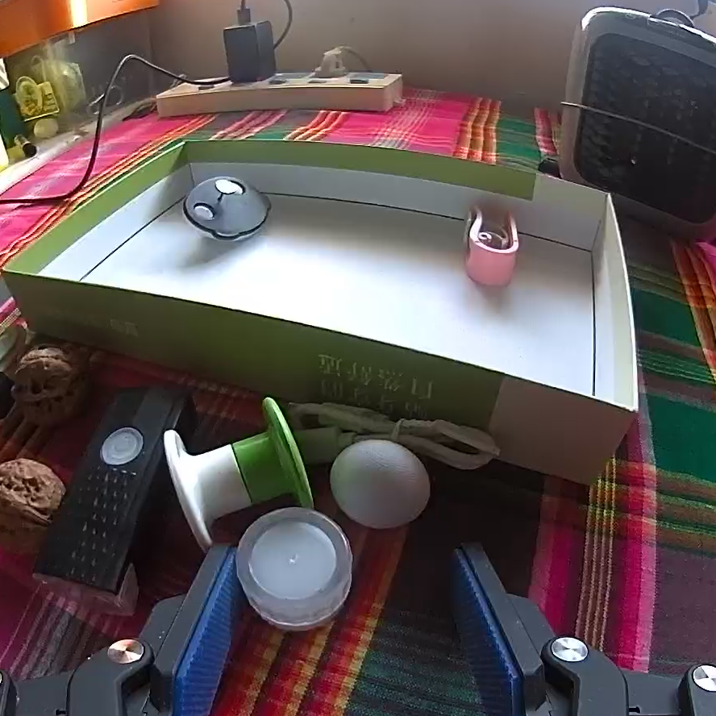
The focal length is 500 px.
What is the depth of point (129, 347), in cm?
17.2
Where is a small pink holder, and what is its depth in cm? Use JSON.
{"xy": [493, 244], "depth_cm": 19.8}
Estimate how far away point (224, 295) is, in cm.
20.1
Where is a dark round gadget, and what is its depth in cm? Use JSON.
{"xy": [226, 208], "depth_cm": 22.0}
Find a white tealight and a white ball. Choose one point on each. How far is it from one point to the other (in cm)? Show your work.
White tealight: at (295, 567), depth ≈ 10.9 cm
White ball: at (380, 484), depth ≈ 12.0 cm
Gap in the image plane ≈ 2.7 cm
Depth gap = 12.0 - 10.9 = 1.1 cm
Straight-line distance = sqrt(gap in the image plane^2 + depth gap^2) = sqrt(2.7^2 + 1.1^2) = 2.9 cm
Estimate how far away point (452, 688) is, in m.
0.11
